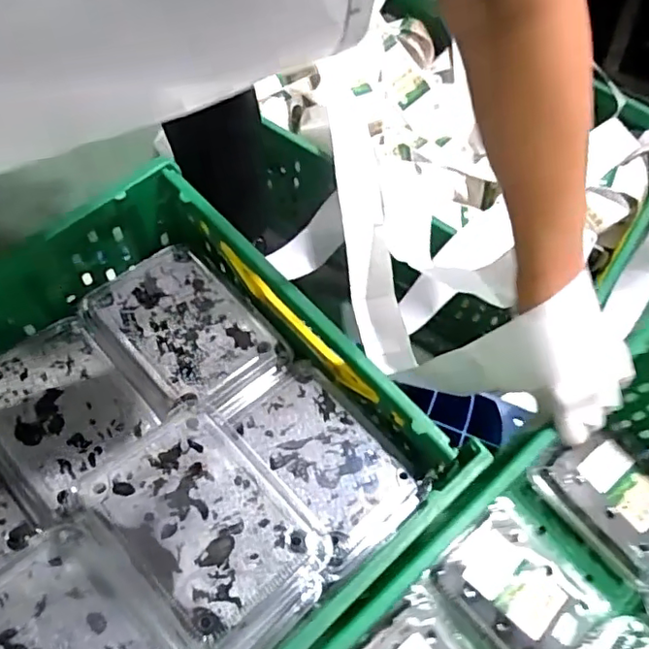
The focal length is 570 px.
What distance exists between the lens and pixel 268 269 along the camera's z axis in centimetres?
49.9

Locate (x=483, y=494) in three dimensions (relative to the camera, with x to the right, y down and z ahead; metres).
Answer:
(0.125, 0.135, 0.435)

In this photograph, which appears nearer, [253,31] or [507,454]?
[253,31]

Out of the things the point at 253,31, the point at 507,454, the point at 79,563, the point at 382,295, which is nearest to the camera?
the point at 253,31

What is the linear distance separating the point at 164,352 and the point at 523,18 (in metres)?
0.36

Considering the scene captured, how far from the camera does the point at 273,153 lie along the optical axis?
84.0cm

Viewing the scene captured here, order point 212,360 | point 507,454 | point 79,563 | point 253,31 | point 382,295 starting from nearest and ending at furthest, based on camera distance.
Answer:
point 253,31, point 79,563, point 507,454, point 212,360, point 382,295

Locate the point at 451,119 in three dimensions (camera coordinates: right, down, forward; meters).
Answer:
(0.195, -0.307, 0.917)

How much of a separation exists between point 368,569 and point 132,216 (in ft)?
1.26

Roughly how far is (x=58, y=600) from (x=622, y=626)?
50.9 centimetres

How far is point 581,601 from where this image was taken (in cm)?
52.7

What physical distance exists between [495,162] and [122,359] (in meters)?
0.34

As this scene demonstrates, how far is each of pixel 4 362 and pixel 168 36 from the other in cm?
38.7

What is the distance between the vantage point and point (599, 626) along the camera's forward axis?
1.710ft

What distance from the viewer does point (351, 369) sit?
494 millimetres

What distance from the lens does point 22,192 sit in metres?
0.96

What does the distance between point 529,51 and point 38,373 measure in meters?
0.43

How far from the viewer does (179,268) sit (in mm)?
547

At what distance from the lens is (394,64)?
91.5 cm

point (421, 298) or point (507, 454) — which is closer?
point (507, 454)

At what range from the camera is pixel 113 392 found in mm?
490

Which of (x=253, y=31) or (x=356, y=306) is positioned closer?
(x=253, y=31)

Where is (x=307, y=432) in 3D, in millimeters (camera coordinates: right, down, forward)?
(-15, 94, 483)
